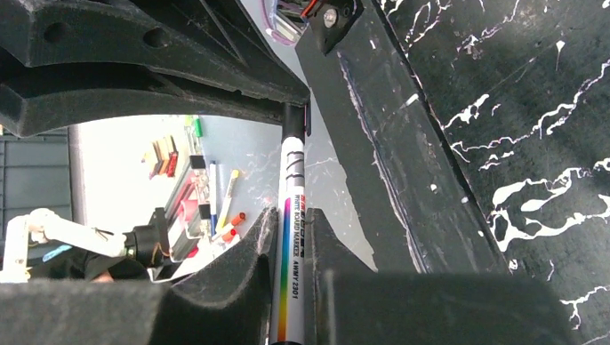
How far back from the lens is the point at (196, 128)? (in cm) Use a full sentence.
The distance between the lens and the point at (196, 128) is 79.9cm.
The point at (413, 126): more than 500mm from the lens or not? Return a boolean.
false
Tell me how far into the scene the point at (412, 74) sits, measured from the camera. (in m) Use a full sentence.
In this image, the depth of the point at (412, 74) is roughly 0.326m.
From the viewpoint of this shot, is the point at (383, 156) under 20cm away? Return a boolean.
false
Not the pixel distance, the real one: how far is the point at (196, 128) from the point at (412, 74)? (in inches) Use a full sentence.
Taking depth into account, the point at (196, 128) and the point at (412, 74) are 22.4in apart.
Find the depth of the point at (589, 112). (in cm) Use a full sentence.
The point at (589, 112) lies at roughly 21.3cm from the camera.
